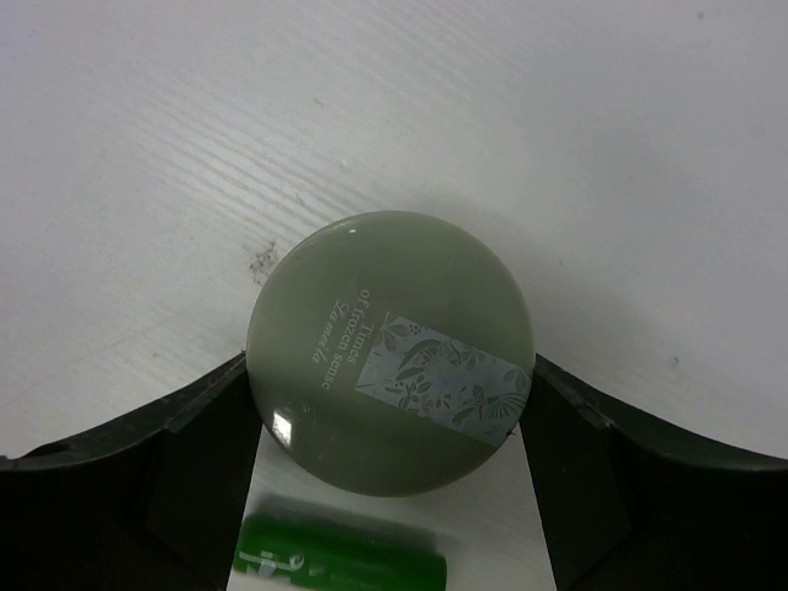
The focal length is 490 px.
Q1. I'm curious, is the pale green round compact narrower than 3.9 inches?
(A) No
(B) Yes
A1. (B) Yes

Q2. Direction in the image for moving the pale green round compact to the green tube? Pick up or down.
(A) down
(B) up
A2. (A) down

